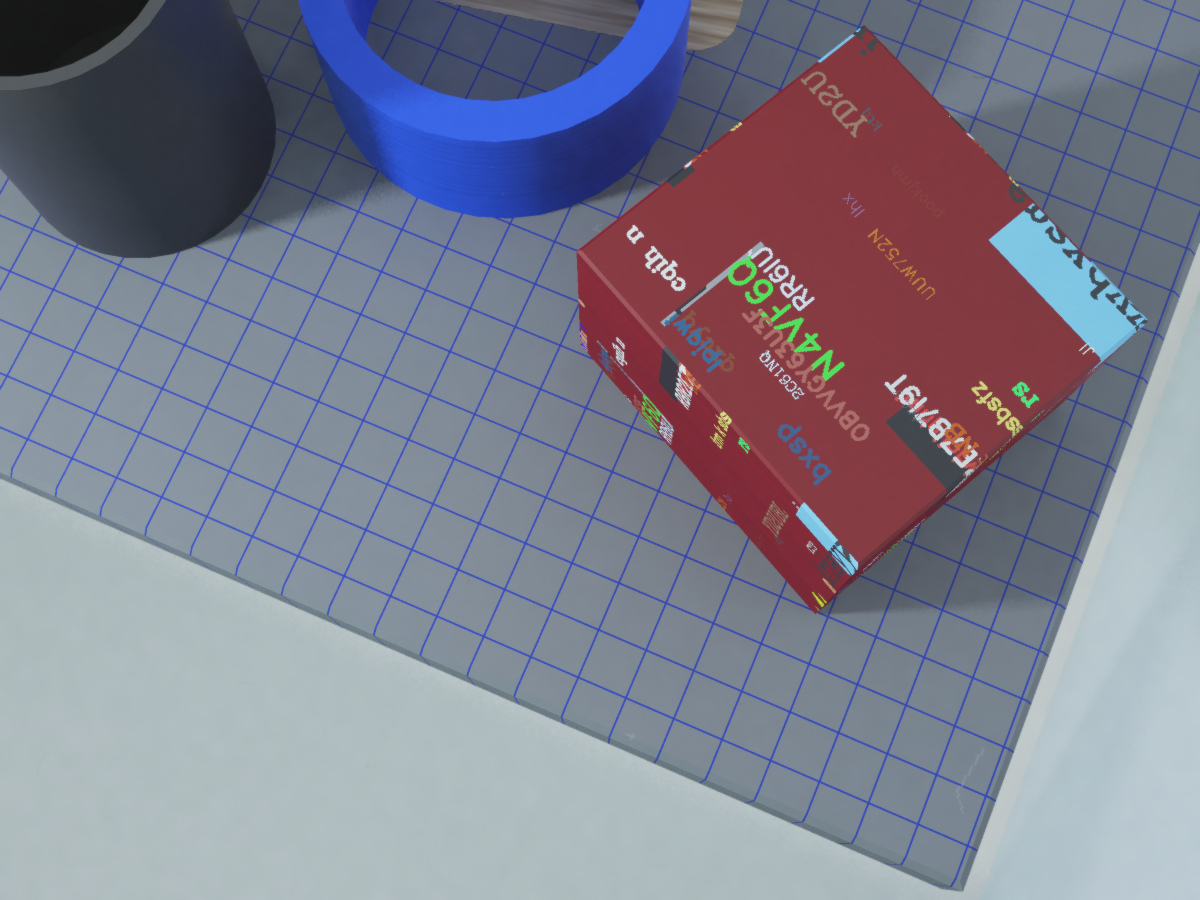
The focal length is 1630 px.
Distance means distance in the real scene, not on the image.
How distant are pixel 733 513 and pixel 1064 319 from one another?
0.315ft

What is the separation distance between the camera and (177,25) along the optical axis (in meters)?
0.345

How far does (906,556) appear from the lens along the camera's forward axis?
0.407 metres

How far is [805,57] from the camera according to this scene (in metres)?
0.439

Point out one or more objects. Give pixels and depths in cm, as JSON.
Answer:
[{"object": "box", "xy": [843, 315], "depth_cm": 34.9}]

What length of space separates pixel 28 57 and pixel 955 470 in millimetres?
260

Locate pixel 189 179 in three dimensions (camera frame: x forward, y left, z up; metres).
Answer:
(0.394, 0.099, 0.065)

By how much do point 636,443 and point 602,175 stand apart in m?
0.070

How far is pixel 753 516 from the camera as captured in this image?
386mm

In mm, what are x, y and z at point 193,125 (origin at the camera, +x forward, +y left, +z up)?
(377, 94, 75)

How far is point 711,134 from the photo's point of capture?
434mm

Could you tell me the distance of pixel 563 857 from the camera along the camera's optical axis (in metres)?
1.097

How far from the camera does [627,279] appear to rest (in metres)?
0.351

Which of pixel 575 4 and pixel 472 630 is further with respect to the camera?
pixel 575 4

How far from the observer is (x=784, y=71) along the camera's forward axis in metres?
0.438

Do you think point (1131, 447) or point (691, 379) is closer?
point (691, 379)

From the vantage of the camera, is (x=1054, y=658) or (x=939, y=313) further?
(x=1054, y=658)

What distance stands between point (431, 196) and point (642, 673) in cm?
13.4
